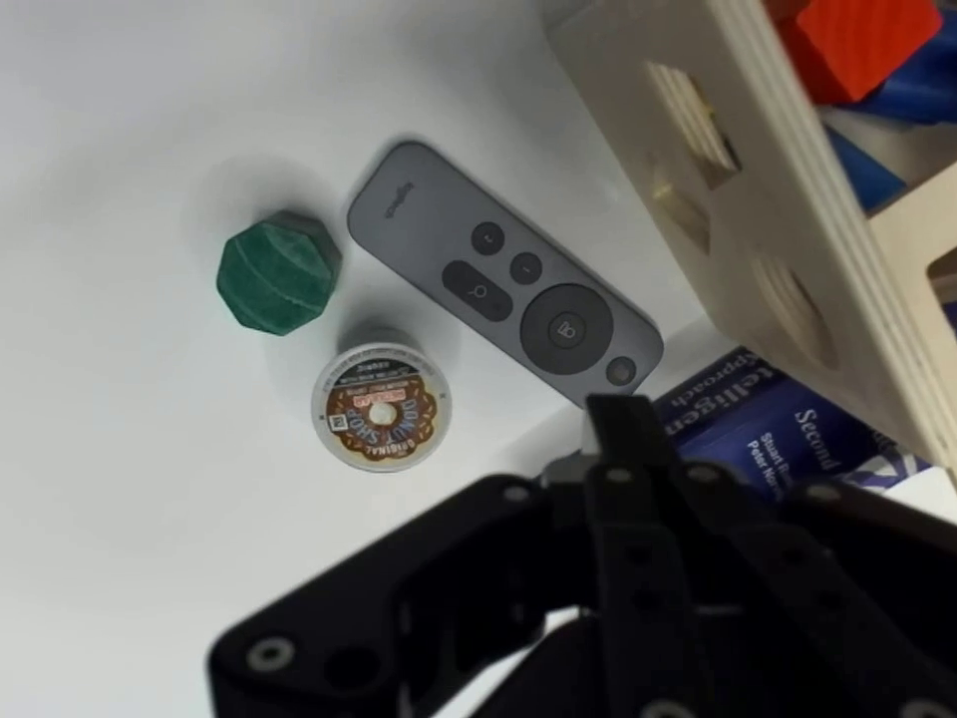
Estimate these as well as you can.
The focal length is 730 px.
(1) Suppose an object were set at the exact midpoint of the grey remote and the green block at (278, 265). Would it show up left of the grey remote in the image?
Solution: Yes.
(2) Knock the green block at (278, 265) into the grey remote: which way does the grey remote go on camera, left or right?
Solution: Right.
